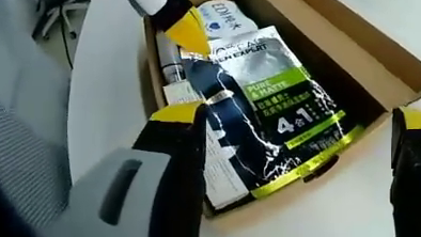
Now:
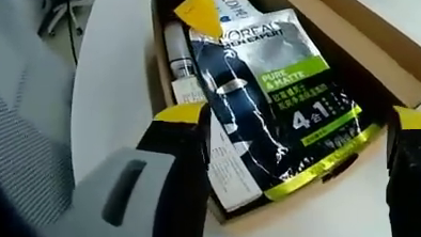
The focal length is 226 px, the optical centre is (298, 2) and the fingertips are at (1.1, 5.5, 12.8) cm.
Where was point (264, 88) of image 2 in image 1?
[250, 97]
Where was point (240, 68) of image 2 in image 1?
[227, 81]
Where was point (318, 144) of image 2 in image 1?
[303, 147]
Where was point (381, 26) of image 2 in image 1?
[370, 31]
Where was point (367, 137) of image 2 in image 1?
[350, 139]
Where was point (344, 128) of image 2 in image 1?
[328, 131]
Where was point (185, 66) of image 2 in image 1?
[177, 71]
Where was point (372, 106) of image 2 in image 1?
[357, 109]
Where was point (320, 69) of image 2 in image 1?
[302, 79]
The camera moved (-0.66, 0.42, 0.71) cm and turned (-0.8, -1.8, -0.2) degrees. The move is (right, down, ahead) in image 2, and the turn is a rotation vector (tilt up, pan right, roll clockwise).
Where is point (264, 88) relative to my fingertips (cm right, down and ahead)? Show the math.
Match in image 1: (250, 97)
Lens distortion: too large to triangulate
Estimated depth ≈ 17.4 cm
Right of the camera ≈ -2.8 cm
Down from the camera ≈ 7.0 cm
Offset = (right, down, depth) − fingertips = (-2.8, 7.0, 17.4) − (1.1, 5.5, 12.8) = (-3.9, 1.5, 4.6) cm
Between the fingers? no
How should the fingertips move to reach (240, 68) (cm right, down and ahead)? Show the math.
Match in image 1: (227, 81)
Lens distortion: too large to triangulate
Estimated depth ≈ 18.2 cm
Right of the camera ≈ -4.9 cm
Down from the camera ≈ 5.6 cm
Offset = (right, down, depth) − fingertips = (-4.9, 5.6, 18.2) − (1.1, 5.5, 12.8) = (-6.0, 0.1, 5.4) cm
Between the fingers? no
